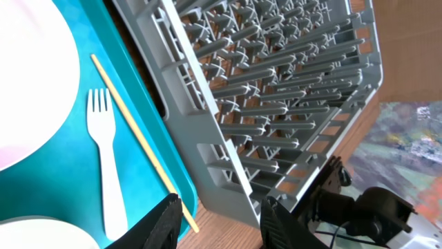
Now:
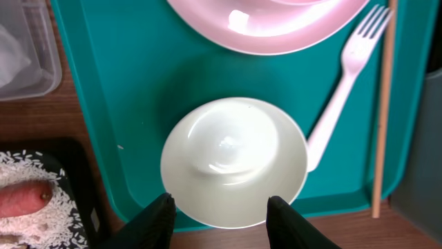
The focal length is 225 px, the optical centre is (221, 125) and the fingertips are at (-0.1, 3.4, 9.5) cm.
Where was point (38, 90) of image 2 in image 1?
out of view
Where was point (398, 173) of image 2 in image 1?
[192, 189]
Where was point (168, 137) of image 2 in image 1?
out of view
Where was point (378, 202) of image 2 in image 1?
[191, 219]
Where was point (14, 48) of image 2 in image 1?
out of view
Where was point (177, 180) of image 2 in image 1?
out of view
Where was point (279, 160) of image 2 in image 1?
out of view
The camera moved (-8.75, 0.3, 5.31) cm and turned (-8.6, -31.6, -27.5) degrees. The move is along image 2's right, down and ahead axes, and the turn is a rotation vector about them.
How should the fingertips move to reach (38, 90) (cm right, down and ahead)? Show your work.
Match in image 1: out of view, so can't triangulate
Estimated depth: about 18.6 cm
Right of the camera: about -15.4 cm
Down from the camera: about -2.9 cm
From the fingertips = (right, down, depth) - fingertips = (-15.4, -2.9, 18.6) - (-0.1, 3.4, 9.5) = (-15.3, -6.3, 9.1) cm
Between the fingers? no
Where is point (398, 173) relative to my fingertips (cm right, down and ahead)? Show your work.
Match in image 1: (192, 189)
Lens distortion: small
Without the rotation = (192, 189) rotated by (8.6, 31.6, 27.5) degrees = (296, 166)
Parallax in x = 296 - 398 = -102 px
Pixels from centre = 296 - 221 = 75 px
Depth = (focal length * move right - pixels from centre * move ahead) / parallax = (225 * (-8.75) - 75 * 5.31) / (-102) = (-1968.75 - 398.25) / (-102) = -2367 / (-102) = 23.2 cm
Right of the camera: about 18.5 cm
Down from the camera: about 5.1 cm
From the fingertips = (right, down, depth) - fingertips = (18.5, 5.1, 23.2) - (-0.1, 3.4, 9.5) = (18.6, 1.7, 13.7) cm
Between the fingers? no
